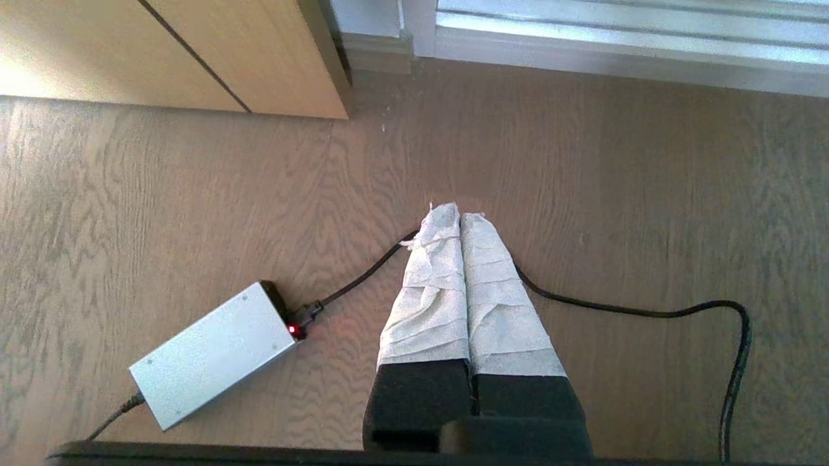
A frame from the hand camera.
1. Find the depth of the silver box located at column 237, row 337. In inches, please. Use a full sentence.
The distance between the lens and the silver box located at column 237, row 337 is 23.1 inches.
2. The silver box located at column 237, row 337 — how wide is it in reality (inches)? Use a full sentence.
Edge to edge, the silver box located at column 237, row 337 spans 4.0 inches.
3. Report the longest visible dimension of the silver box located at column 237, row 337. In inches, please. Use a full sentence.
The maximum extent of the silver box located at column 237, row 337 is roughly 8.6 inches.
